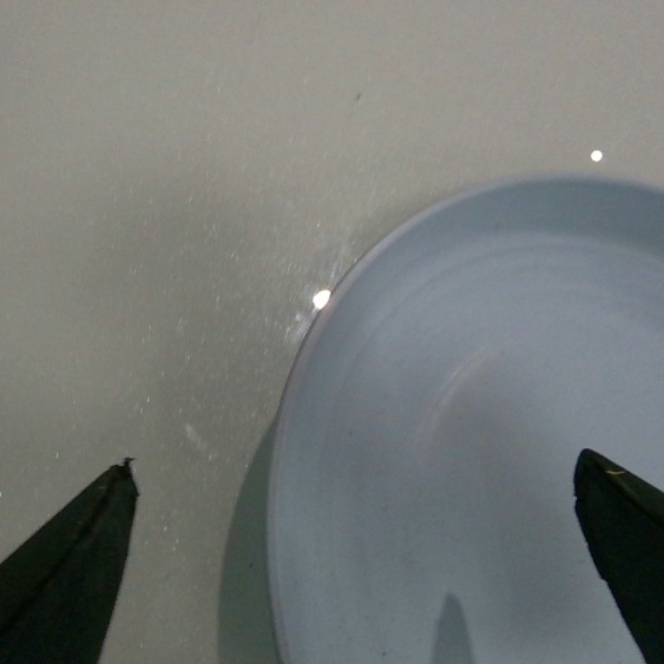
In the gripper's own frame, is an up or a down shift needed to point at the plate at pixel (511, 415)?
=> down
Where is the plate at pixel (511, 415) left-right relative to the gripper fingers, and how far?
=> right: 57mm
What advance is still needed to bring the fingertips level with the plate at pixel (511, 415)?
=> around 52mm
